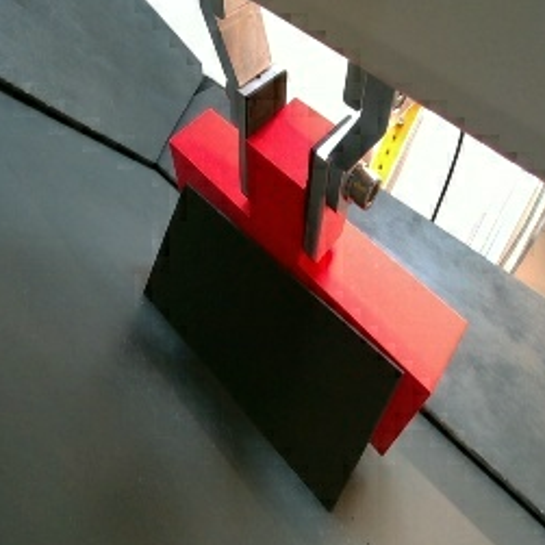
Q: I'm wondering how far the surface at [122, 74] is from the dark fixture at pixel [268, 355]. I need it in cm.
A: 42.9 cm
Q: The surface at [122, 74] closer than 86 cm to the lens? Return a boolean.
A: true
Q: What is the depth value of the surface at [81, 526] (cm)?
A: 7.3 cm
